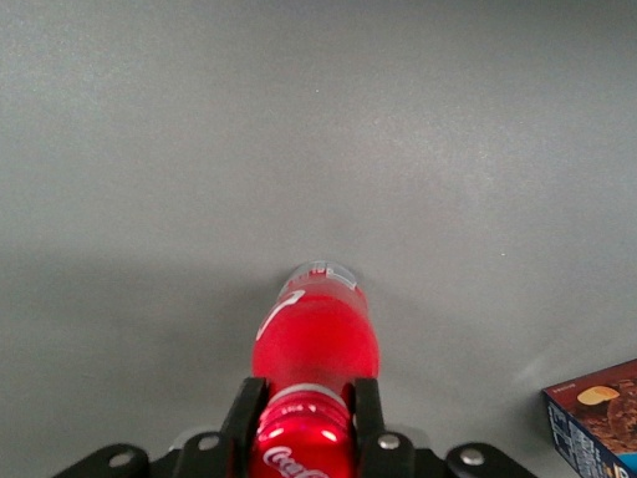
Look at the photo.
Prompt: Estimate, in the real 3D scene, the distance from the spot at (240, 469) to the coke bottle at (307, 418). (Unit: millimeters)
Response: 20 millimeters

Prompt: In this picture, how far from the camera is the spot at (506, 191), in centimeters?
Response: 29.4 centimeters

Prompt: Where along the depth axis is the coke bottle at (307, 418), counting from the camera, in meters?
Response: 0.118 meters

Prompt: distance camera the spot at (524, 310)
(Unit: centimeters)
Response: 30.2 centimeters

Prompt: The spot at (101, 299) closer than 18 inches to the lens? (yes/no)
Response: yes

